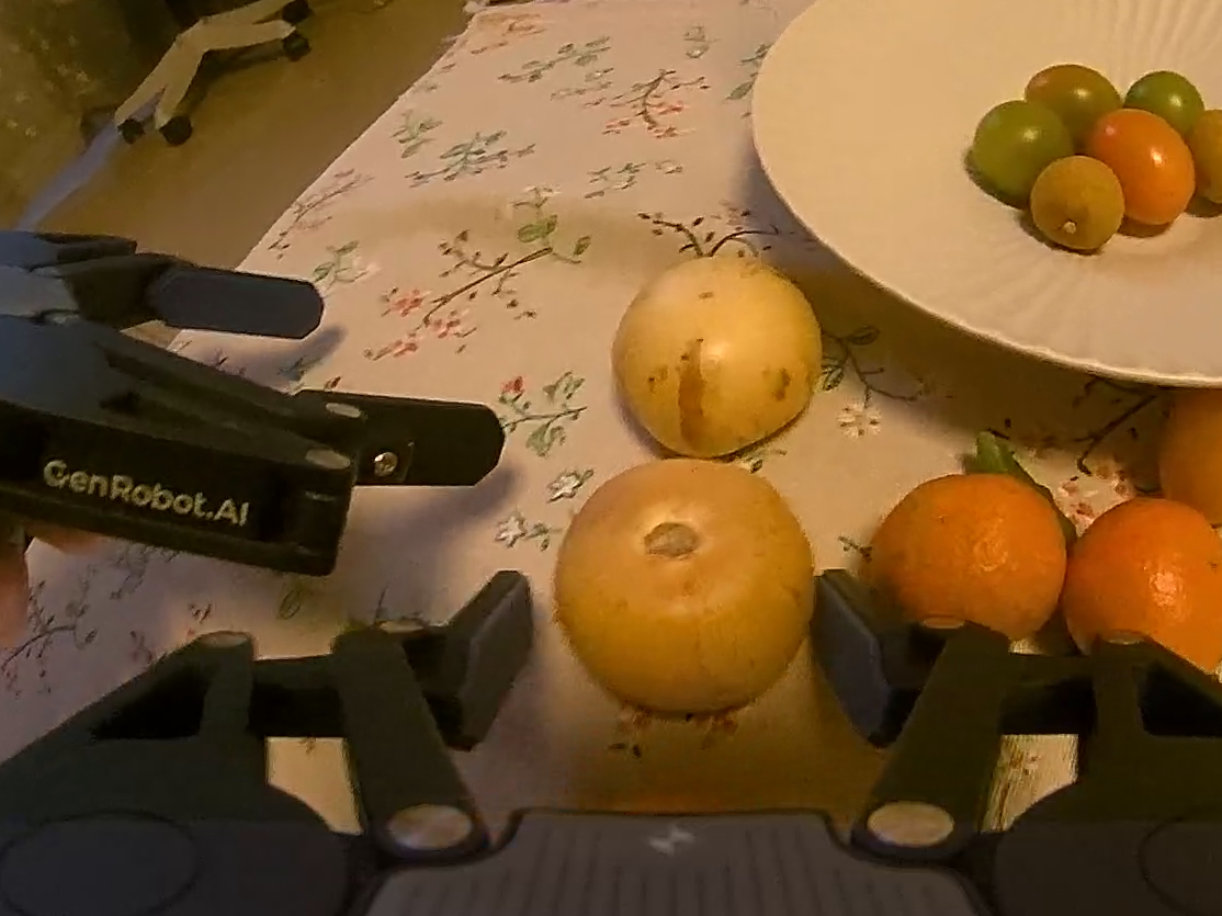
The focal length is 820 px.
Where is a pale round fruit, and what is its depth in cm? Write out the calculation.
Location: (683, 577)
Edges: (683, 460), (683, 712)
Size in the image = 712 - 460 = 252 px
Physical size ≈ 4.7 cm
Depth = focal length · physical size / size in the image = 820 · 4.7 / 252 = 15.3 cm
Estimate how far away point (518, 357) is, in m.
0.240
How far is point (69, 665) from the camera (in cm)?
20.7
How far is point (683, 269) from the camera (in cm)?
19.6
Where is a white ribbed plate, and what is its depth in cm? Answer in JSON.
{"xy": [879, 82], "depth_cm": 23.8}
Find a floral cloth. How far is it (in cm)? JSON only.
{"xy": [574, 151], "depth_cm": 28.7}
